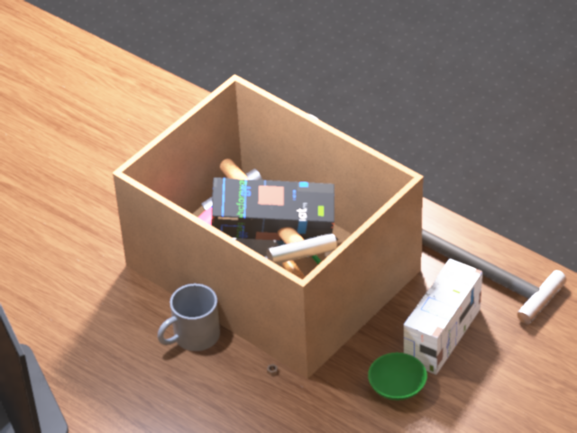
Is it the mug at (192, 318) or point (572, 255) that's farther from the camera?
Point (572, 255).

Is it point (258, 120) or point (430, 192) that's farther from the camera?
Point (430, 192).

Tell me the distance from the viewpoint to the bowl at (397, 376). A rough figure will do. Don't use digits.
Three hundred three centimetres.

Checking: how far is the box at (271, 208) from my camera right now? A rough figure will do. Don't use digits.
Three hundred three centimetres.

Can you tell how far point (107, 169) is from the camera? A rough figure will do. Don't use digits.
Three hundred thirty-nine centimetres.

